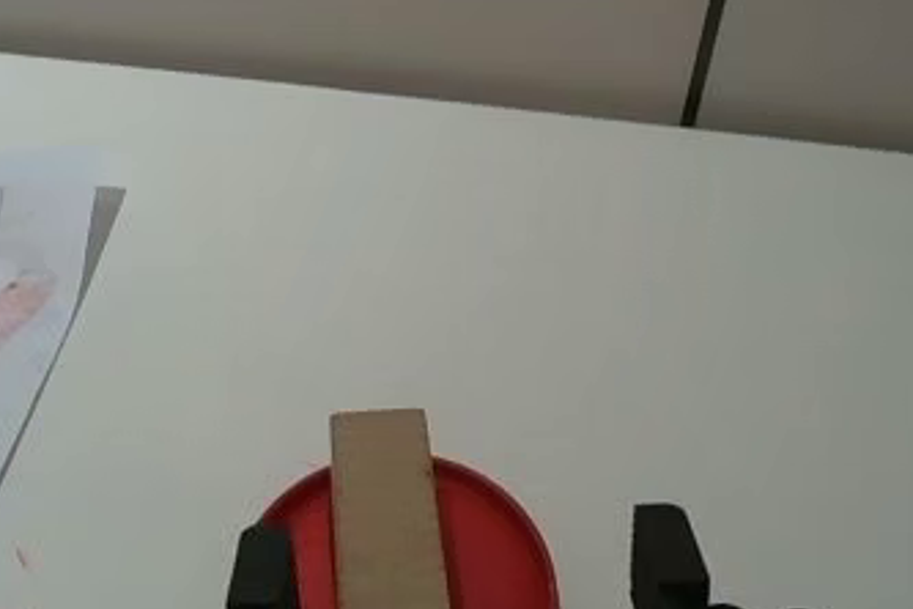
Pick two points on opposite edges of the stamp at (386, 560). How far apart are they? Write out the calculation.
Physical size ≈ 2.0 cm
Edge pixels: (334, 563), (444, 557)
Size in the image = √((444 − 334)² + (563 − 557)²) = 110 px
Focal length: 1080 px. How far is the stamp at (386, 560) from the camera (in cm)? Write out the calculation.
Distance from the camera = focal length × physical size ÷ size in the image = 1080 × 2.0 ÷ 110 = 19.6 cm
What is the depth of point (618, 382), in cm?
27.4
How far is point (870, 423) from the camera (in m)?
0.271
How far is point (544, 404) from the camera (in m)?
0.268
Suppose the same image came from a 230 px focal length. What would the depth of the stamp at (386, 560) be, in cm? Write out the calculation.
Distance from the camera = focal length × physical size ÷ size in the image = 230 × 2.0 ÷ 110 = 4.2 cm
